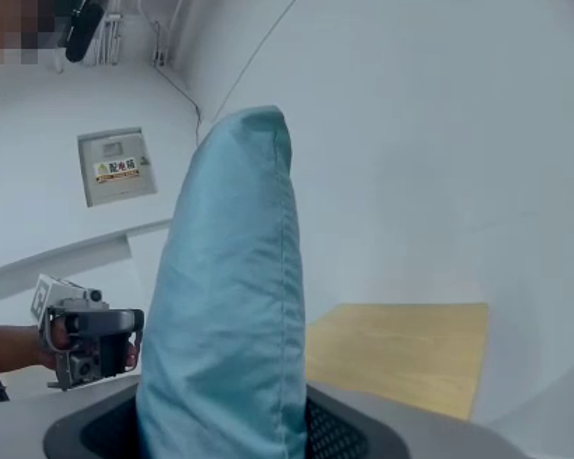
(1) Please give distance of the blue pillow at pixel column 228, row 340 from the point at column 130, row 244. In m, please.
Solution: 1.371 metres
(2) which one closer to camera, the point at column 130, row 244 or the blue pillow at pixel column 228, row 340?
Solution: the blue pillow at pixel column 228, row 340
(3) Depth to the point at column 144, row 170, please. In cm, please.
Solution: 123.6 centimetres
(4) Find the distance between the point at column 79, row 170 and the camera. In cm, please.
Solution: 92.9 centimetres
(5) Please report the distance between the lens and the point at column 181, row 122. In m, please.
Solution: 1.479 metres
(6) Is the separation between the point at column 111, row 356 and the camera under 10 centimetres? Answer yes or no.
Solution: no
